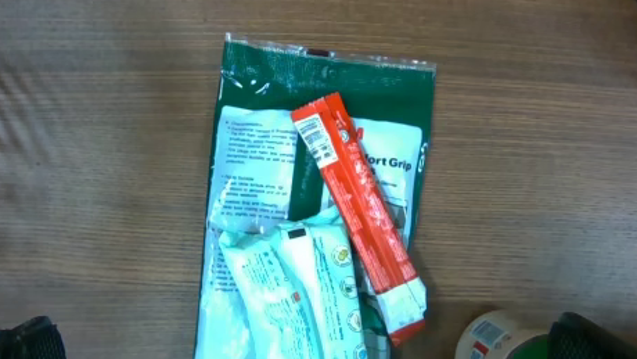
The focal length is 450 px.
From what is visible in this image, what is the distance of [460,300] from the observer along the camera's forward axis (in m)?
0.303

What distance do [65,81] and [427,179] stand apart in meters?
0.247

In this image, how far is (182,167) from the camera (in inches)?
11.53

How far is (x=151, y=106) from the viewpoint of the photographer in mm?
293

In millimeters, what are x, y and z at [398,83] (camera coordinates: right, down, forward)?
(52, -63, 297)

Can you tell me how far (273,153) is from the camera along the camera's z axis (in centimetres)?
28.3

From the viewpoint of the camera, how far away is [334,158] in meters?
0.272

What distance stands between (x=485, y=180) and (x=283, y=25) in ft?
0.567

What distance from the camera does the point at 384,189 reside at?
285 mm

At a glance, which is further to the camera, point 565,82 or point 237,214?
point 565,82

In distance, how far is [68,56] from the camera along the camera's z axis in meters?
0.291

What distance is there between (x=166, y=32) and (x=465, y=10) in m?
0.204

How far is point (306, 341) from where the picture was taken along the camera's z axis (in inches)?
9.89

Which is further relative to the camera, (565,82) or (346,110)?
(565,82)

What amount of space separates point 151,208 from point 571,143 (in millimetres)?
289

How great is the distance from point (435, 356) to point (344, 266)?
9.9 centimetres

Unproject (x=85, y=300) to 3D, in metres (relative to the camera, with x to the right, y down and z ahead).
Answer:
(-0.150, 0.077, 0.285)

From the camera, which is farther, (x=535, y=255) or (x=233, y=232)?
(x=535, y=255)

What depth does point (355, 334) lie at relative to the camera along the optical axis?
25.6cm

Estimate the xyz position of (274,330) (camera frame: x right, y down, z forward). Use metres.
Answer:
(-0.025, 0.085, 0.253)

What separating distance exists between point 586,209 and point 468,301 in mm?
106
